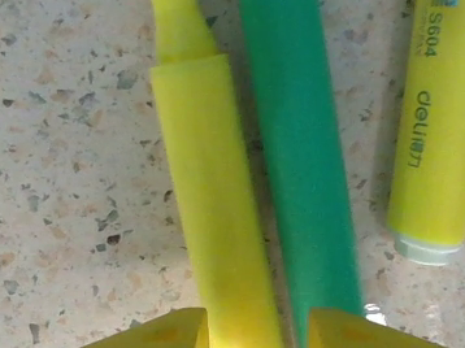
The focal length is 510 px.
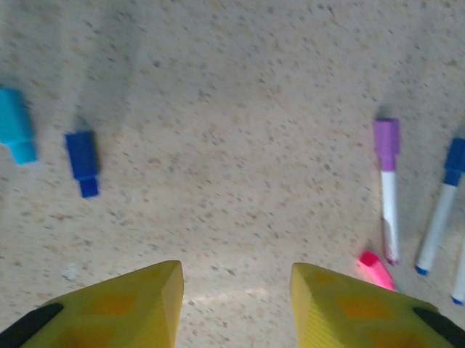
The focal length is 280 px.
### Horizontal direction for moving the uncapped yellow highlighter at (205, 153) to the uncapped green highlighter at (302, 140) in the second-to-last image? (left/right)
Right

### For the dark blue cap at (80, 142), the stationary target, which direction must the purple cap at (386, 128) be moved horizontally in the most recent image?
Left

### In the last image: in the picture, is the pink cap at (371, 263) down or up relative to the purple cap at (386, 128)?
Down

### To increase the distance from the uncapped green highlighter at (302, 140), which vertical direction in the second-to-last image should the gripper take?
Down

